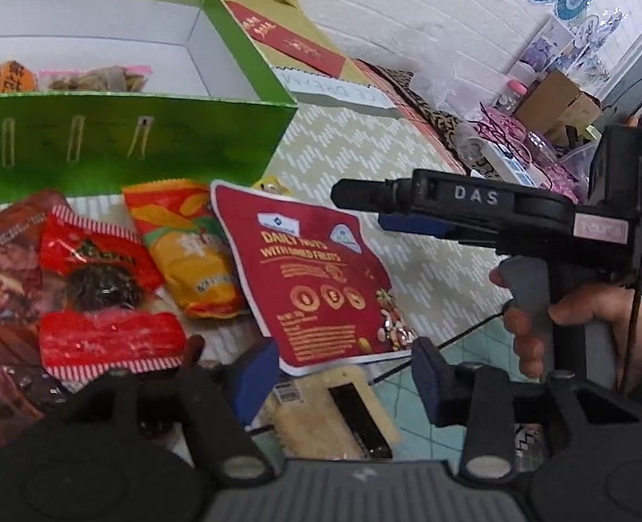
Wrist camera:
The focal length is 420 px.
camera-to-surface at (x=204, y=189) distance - 23.2 cm
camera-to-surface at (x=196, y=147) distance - 22.2 cm
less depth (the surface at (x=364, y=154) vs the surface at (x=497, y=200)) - the surface at (x=497, y=200)
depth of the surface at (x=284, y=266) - 20.7 cm
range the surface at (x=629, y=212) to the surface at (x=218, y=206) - 20.3 cm
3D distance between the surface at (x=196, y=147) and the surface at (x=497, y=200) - 16.2 cm
